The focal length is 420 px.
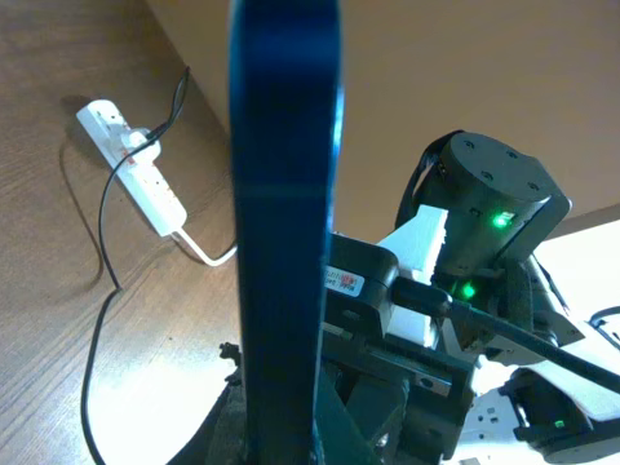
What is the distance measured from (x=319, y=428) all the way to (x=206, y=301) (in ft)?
1.979

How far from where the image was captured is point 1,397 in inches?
13.38

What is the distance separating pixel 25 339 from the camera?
14.78 inches

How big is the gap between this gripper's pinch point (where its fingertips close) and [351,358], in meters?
0.092

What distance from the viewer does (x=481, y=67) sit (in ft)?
2.661

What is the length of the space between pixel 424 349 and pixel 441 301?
4.1 cm

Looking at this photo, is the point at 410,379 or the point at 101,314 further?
the point at 101,314

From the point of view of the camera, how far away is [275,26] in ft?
0.136

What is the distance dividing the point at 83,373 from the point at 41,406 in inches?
2.02

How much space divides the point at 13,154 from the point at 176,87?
44.2 cm

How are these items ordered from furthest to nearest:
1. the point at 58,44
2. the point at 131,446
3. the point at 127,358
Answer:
the point at 58,44
the point at 127,358
the point at 131,446

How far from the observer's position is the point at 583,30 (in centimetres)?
76.8

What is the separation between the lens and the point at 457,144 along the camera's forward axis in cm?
21.7

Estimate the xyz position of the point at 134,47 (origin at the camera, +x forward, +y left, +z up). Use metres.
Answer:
(0.746, 0.320, 0.339)

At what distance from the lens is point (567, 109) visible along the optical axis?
0.820 metres

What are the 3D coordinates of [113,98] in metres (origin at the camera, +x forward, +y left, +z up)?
(0.631, 0.305, 0.207)

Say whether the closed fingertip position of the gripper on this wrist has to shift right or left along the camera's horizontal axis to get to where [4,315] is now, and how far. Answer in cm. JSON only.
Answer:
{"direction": "left", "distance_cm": 27.5}

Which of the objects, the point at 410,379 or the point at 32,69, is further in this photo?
the point at 32,69

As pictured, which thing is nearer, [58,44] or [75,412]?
[75,412]

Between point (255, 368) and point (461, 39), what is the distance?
0.880m

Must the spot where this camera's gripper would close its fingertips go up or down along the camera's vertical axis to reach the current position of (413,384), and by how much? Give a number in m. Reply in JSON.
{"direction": "down", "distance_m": 0.034}

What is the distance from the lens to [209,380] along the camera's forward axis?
0.582 m

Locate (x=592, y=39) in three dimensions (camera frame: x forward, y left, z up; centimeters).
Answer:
(77.2, -50.4, 34.6)

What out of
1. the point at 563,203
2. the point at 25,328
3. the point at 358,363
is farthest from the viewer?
the point at 25,328

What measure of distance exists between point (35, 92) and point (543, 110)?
0.856m

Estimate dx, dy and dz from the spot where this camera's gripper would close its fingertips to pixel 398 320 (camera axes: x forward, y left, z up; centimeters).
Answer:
(9.5, -4.5, -0.6)

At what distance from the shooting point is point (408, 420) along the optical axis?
198mm
